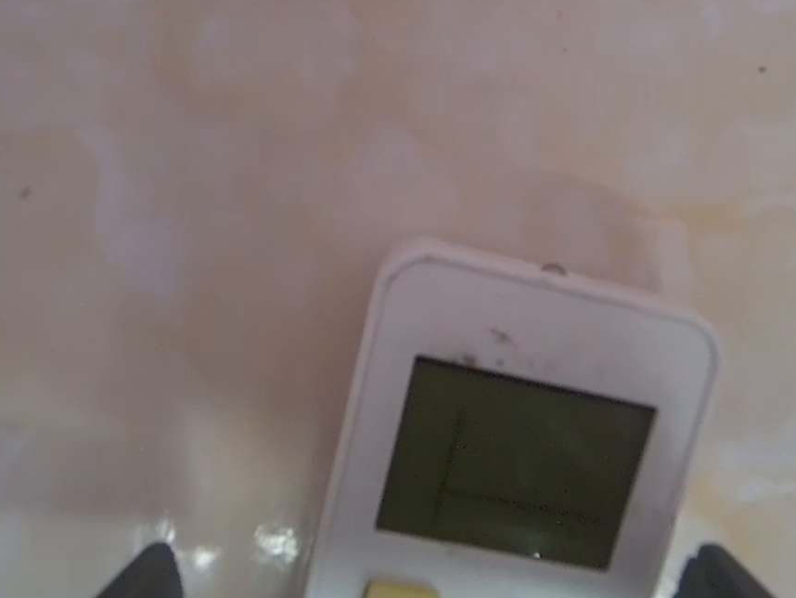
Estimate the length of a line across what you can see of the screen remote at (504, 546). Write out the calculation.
Physical span ≈ 5.4 cm
Edges: (326, 504), (655, 583)
Span in the image = √((655 − 326)² + (583 − 504)²) = 338 px
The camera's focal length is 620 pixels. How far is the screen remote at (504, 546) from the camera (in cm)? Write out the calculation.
Distance from the camera = focal length × physical span / span in the image = 620 × 5.4 / 338 = 9.9 cm
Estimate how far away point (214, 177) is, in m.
0.098
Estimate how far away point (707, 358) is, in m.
0.094
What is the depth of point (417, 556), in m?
0.093
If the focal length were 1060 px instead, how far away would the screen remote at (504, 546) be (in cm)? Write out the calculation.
Distance from the camera = focal length × physical span / span in the image = 1060 × 5.4 / 338 = 16.9 cm
